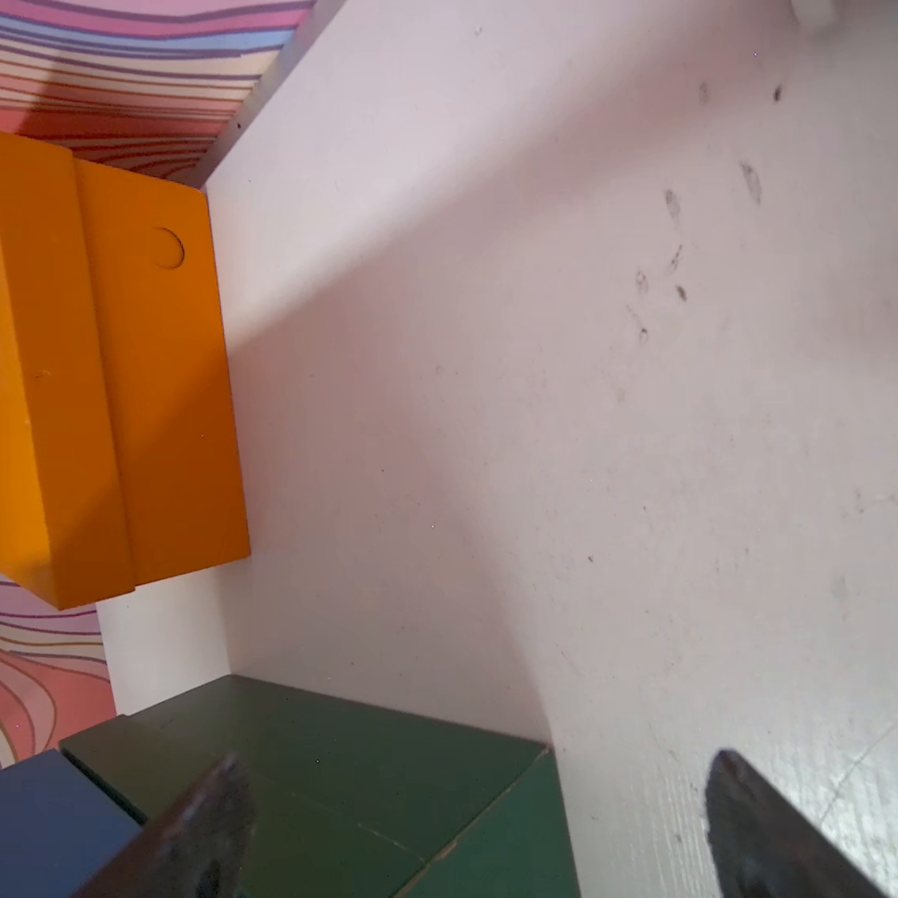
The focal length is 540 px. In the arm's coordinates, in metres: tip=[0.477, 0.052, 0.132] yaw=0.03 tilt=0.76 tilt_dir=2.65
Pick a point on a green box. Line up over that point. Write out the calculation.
Green box: at (408, 855)
Where the gripper would land: (707, 606)
Offset right in the picture: about -0.069 m
Offset up in the picture: about -0.077 m
Picture right, in the arm's axes = (cos(yaw), sin(yaw)) = (cos(0.03), sin(0.03)) = (1.000, 0.030)
Picture up, in the arm's axes = (-sin(yaw), cos(yaw)) = (-0.030, 1.000)
Move = offset right * picture right + offset up * picture up = -0.069 * (1.000, 0.030) + (-0.077) * (-0.030, 1.000) = (-0.067, -0.079) m
Goal = tip + move = (0.477, 0.052) + (-0.067, -0.079) = (0.410, -0.027) m
Length of the move = sqrt((-0.067)^2 + (-0.079)^2) = 0.104 m
Lined up to begin with (within 0.02 m)? 0.104 >= 0.02, so no
